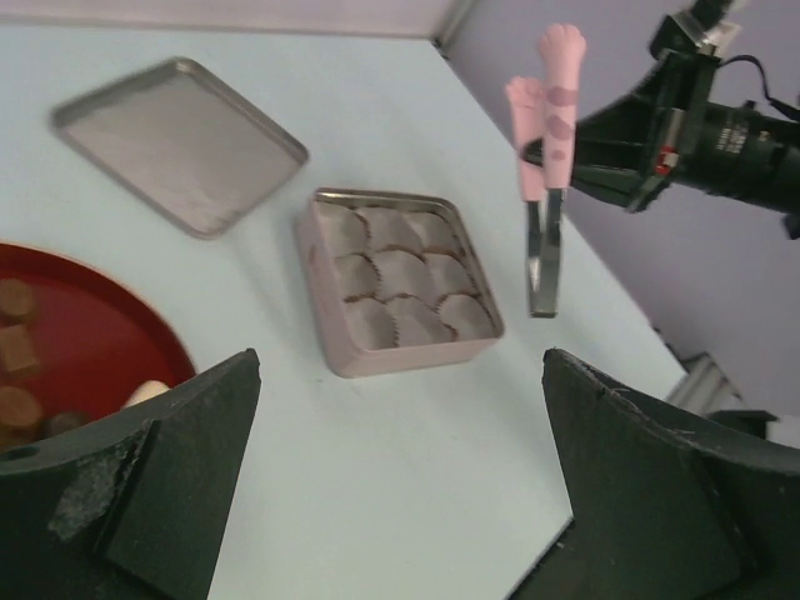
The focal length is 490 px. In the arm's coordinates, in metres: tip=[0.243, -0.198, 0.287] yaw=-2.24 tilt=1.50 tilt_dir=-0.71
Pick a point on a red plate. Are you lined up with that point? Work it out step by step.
Red plate: at (101, 343)
Spot straight below the gripper: (228, 522)
Offset right in the image ≈ -0.118 m
Offset up in the image ≈ 0.116 m
Image right, in the arm's axes = (cos(yaw), sin(yaw)) = (cos(-2.24), sin(-2.24)) = (-0.620, -0.784)
Image up, in the arm's axes = (-sin(yaw), cos(yaw)) = (0.784, -0.620)
Move = offset right · image right + offset up · image up = -0.118 · (-0.620, -0.784) + 0.116 · (0.784, -0.620) = (0.164, 0.021) m
Target = tip + move = (0.243, -0.198) + (0.164, 0.021) = (0.407, -0.177) m
Distance to move = √(0.164² + 0.021²) = 0.165 m
Lined up (within 0.02 m)? 0.165 ≥ 0.02, so no
